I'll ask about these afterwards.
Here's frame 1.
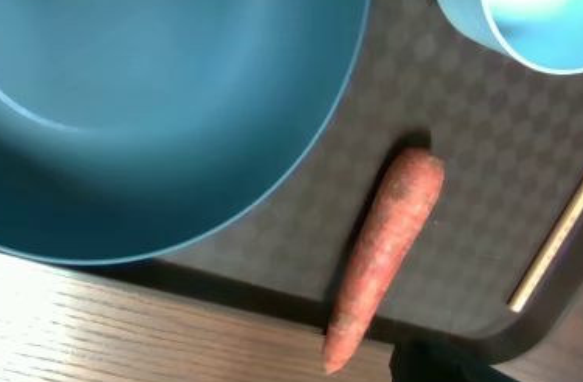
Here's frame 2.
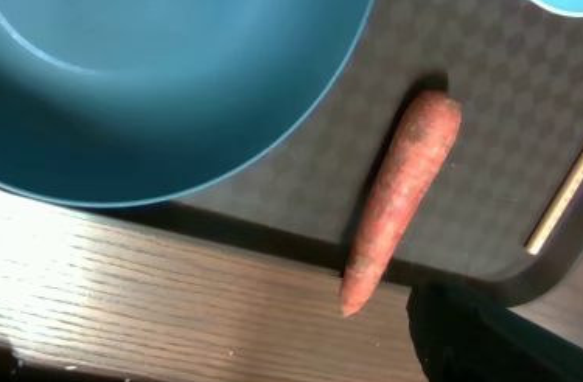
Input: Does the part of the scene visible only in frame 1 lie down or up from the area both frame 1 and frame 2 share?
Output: Up
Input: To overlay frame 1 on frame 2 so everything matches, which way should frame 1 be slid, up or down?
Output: Up
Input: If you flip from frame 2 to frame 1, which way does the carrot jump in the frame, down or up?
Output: Down
